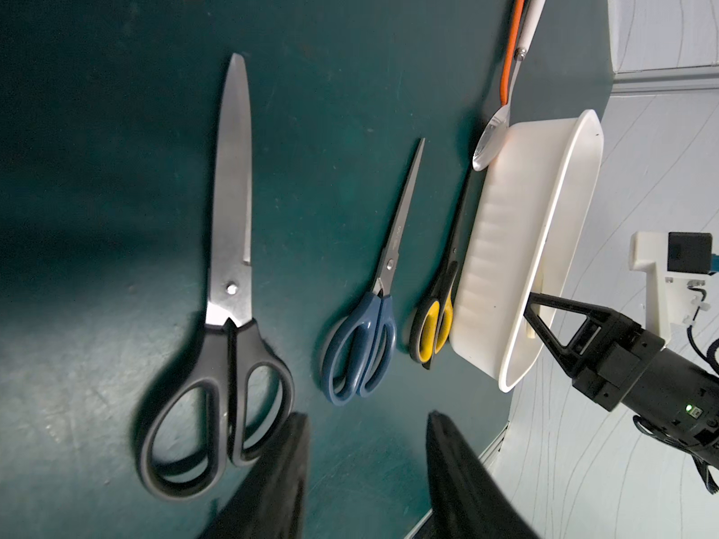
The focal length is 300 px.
the point at (452, 98) vs the point at (641, 423) farther:
the point at (641, 423)
d(the point at (61, 402), the point at (128, 463)):
3.8 cm
the point at (456, 54) distance to camera:
19.3 cm
distance from camera to the point at (128, 463):
12.3 cm
